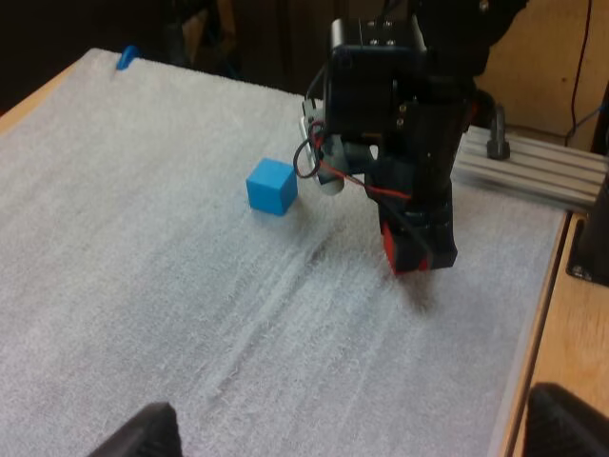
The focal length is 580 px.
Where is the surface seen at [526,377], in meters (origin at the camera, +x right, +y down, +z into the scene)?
(0.164, 0.108, 0.456)

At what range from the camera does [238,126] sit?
69.8cm

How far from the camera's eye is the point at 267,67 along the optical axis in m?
1.763

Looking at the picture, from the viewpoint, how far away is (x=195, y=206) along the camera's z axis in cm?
61.6

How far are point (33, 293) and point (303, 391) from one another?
0.934 feet

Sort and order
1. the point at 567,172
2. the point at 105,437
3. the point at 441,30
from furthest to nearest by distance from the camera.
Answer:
1. the point at 567,172
2. the point at 105,437
3. the point at 441,30

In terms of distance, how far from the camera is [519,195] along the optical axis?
23.01 inches

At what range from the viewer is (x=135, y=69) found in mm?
800

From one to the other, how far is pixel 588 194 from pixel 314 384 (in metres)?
0.326

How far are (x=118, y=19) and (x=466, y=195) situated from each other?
0.871 m

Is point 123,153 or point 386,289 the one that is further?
point 123,153

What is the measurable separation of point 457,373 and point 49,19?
0.980m

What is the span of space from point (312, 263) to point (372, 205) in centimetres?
9.4

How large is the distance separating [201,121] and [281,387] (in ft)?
1.232

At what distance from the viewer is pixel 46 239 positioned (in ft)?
1.982

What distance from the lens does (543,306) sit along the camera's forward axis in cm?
49.8

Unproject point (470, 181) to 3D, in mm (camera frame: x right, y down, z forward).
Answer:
(159, -60, 602)

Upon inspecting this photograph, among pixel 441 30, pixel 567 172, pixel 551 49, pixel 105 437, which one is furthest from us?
pixel 551 49

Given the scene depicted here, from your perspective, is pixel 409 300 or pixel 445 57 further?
pixel 409 300

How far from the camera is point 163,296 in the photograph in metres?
0.541

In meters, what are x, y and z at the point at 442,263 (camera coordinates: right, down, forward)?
(0.101, 0.020, 0.468)

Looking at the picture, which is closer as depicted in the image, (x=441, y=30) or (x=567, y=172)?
(x=441, y=30)

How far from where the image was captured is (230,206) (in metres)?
0.611
